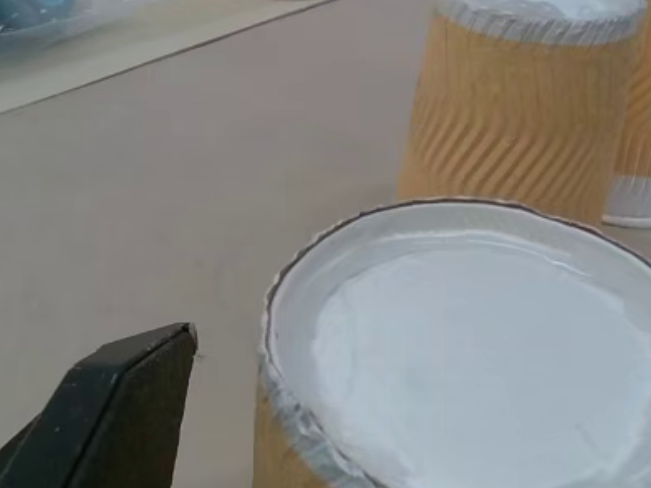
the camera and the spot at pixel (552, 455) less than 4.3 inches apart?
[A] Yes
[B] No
[A] Yes
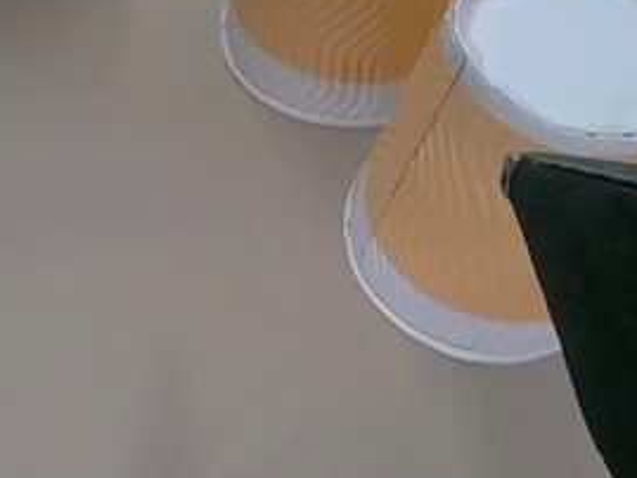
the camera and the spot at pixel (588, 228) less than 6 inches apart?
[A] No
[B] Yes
[B] Yes
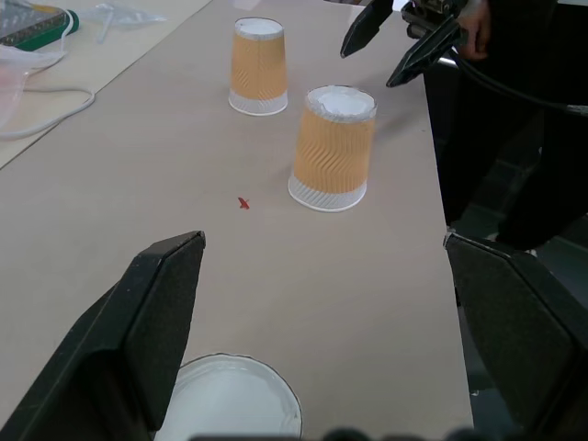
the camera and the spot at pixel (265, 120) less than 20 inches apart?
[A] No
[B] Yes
[B] Yes
